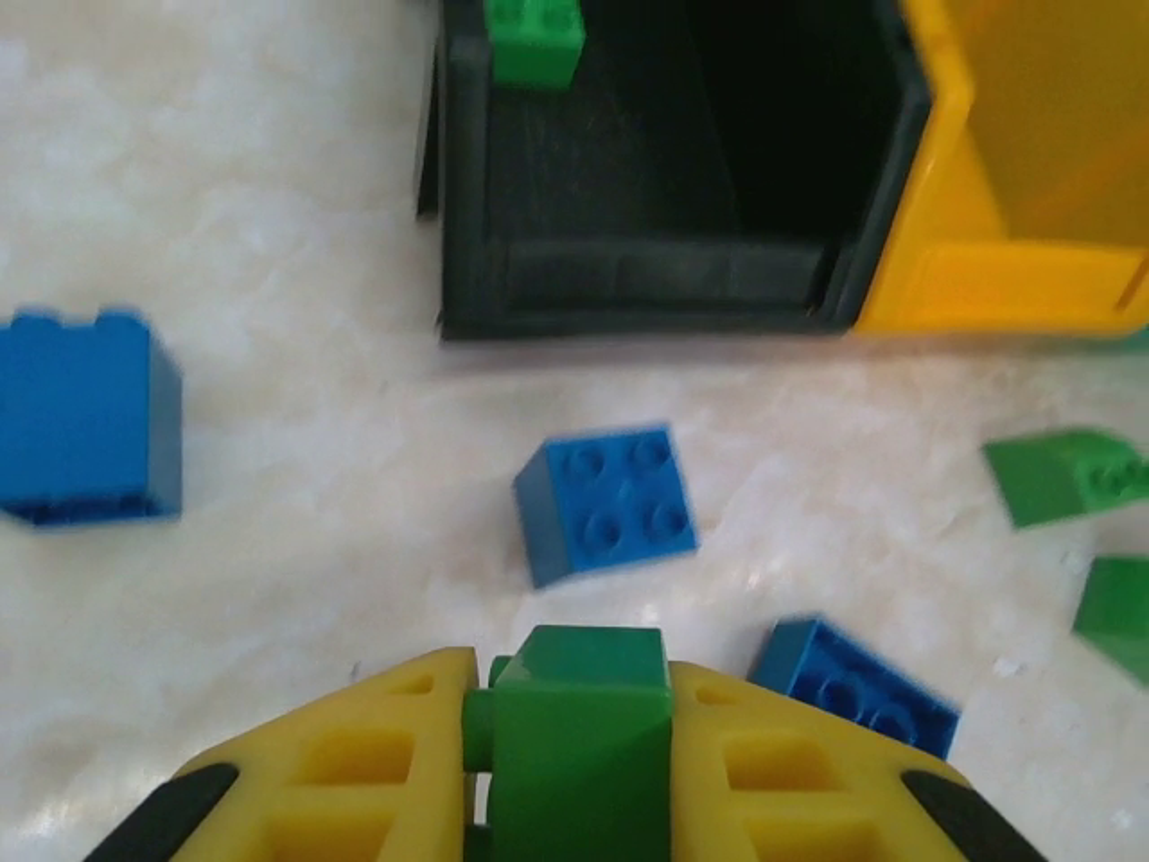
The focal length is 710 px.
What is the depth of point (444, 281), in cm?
16.2
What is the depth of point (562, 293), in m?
0.176
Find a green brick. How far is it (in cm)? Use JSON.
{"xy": [1079, 471], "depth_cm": 21.4}
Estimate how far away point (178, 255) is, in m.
0.192
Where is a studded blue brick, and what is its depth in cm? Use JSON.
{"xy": [600, 498], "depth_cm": 16.0}
